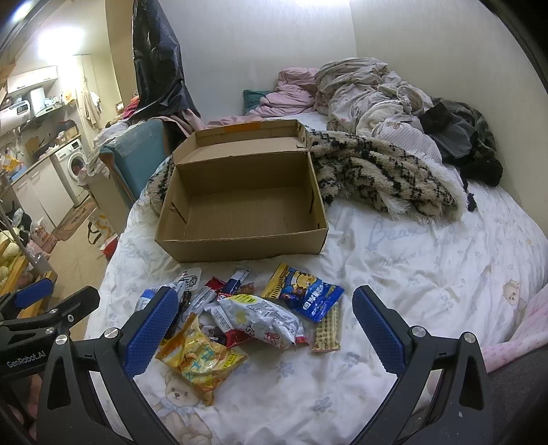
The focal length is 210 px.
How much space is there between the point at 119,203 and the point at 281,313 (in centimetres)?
98.0

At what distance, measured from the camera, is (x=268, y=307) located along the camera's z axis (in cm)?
23.9

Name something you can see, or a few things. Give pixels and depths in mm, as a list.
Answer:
- furry black-and-cream blanket (383, 174): 393 mm
- blue cartoon packet (308, 290): 284 mm
- wafer pack (327, 330): 251 mm
- yellow bag (202, 359): 209 mm
- white bag (260, 317): 215 mm

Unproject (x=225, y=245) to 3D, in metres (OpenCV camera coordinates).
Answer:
(-0.063, 0.028, 0.329)

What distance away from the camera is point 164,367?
0.757 feet

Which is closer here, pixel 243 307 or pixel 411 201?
pixel 243 307

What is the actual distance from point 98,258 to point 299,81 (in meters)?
1.951

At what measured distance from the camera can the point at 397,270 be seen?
0.993ft

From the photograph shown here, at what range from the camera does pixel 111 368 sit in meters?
0.044

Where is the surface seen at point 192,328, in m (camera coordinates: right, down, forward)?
(-0.094, 0.129, 0.238)

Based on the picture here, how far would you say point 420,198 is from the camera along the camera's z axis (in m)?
0.363

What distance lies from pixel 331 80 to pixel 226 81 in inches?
33.24

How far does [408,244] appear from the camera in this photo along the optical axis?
33.5cm

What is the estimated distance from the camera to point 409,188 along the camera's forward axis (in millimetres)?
366

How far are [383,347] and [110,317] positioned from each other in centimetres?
42.8

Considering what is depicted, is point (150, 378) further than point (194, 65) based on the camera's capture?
No

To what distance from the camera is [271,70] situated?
1350 millimetres

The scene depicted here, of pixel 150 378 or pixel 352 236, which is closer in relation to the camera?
pixel 150 378
